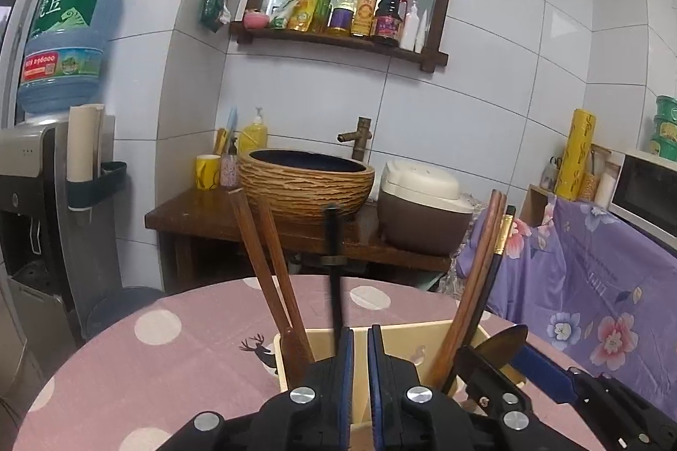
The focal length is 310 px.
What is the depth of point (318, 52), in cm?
90.1
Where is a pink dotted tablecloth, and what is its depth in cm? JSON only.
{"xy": [158, 372], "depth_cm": 27.4}
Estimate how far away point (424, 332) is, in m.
0.204
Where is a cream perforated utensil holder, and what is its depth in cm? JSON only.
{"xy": [410, 347], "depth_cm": 20.3}
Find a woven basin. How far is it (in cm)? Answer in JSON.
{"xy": [309, 175], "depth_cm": 67.2}
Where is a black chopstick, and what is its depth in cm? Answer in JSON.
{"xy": [332, 261], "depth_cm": 15.2}
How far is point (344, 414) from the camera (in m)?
0.075
